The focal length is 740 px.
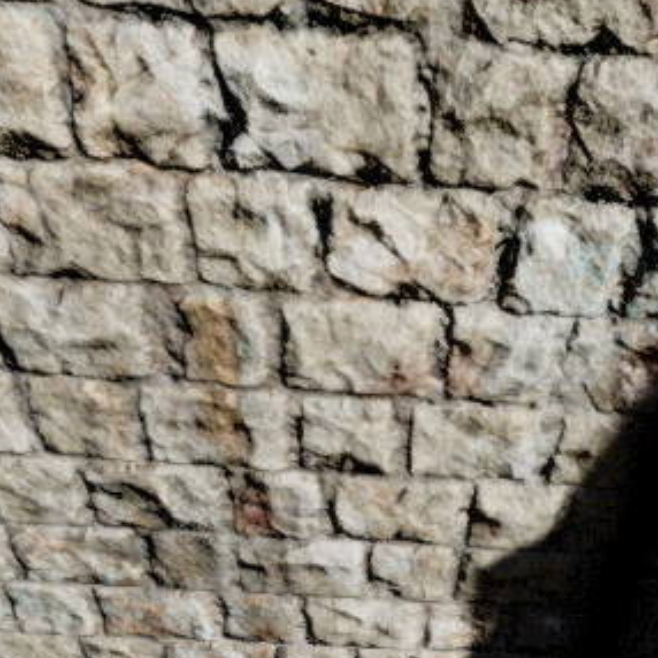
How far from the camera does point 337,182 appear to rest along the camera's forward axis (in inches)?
101

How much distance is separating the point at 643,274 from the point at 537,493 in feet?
3.99

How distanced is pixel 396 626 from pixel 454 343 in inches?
78.0

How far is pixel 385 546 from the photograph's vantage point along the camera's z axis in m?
3.63

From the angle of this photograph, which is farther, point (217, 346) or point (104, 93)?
point (217, 346)

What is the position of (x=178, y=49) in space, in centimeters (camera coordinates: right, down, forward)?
(-43, -84, 240)

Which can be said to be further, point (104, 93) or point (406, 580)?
point (406, 580)

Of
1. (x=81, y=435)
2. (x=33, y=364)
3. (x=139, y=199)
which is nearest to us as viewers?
(x=139, y=199)

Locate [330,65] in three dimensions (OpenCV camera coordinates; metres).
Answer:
(0.02, -0.80, 2.36)

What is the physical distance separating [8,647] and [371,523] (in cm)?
243

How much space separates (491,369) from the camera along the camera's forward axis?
293cm

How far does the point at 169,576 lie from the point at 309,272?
6.73ft

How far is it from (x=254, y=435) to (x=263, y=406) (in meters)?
0.19

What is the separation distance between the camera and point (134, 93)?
98.4 inches

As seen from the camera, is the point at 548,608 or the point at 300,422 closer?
the point at 300,422

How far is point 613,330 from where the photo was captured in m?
2.75

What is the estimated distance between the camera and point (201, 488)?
3.53 meters

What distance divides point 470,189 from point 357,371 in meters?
0.90

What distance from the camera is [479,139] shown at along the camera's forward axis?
95.0 inches

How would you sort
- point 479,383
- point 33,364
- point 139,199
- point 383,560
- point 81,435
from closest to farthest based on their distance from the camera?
point 139,199 → point 479,383 → point 33,364 → point 81,435 → point 383,560

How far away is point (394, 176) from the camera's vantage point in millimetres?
2527

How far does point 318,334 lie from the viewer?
294cm

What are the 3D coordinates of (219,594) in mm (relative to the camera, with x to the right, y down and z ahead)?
(-561, 1442, 4000)
